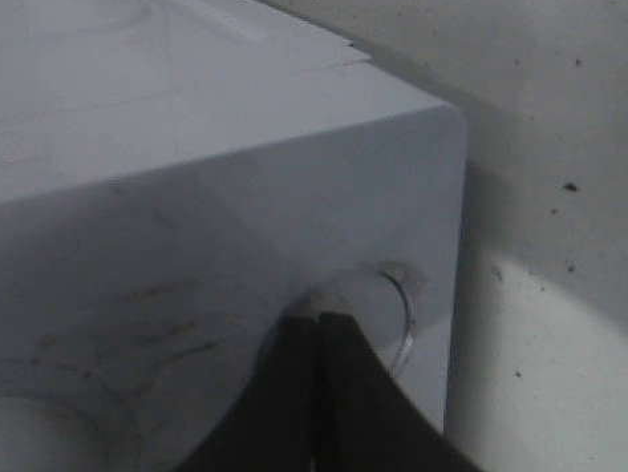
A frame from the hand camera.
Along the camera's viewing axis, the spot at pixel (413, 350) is 14cm out.
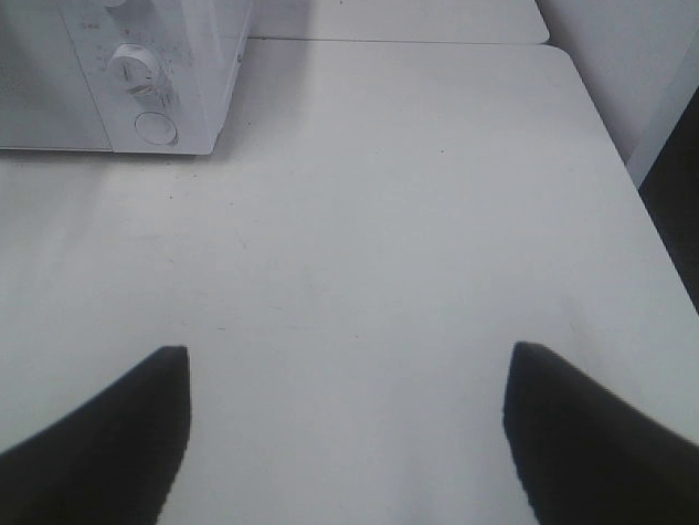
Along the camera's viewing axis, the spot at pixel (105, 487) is 8cm out.
